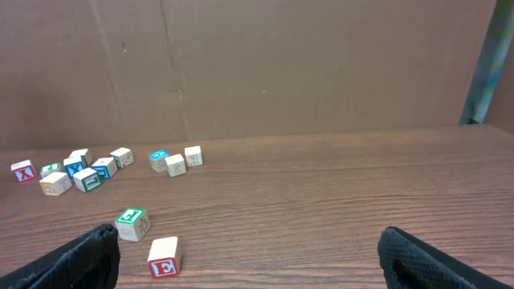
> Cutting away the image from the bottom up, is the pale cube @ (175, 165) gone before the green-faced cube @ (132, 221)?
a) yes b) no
b
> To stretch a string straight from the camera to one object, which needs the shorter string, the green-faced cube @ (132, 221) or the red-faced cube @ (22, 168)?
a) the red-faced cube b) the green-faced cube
b
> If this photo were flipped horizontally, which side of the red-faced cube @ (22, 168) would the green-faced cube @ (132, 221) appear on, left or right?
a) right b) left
b
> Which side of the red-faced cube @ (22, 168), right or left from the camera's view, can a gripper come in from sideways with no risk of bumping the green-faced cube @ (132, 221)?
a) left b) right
a
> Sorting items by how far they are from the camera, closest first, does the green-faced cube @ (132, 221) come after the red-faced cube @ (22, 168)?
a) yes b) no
b
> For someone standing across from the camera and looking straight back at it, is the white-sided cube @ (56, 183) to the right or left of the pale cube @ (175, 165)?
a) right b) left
a
